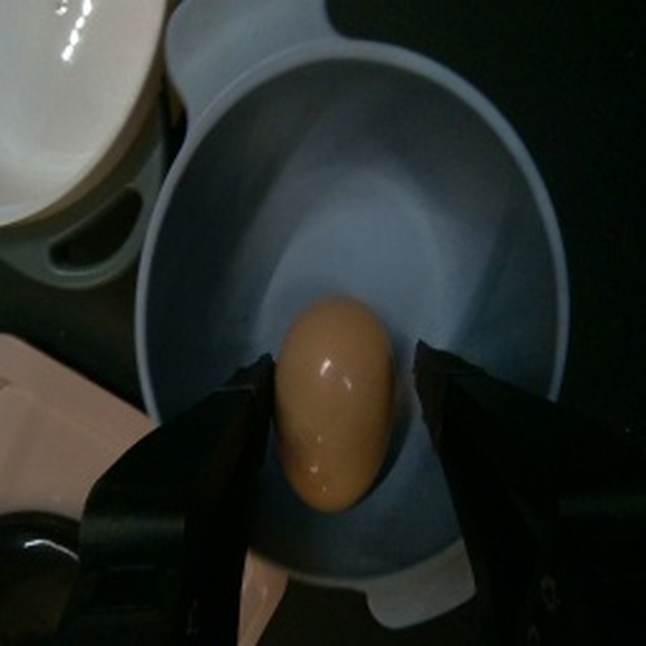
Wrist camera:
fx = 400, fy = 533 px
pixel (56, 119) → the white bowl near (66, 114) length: 0.004 meters
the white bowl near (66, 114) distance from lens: 0.151 meters
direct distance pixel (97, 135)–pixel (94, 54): 0.022 meters
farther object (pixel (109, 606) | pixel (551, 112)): pixel (551, 112)
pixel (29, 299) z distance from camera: 0.166 meters
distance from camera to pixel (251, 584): 0.182 meters
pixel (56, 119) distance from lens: 0.151 meters
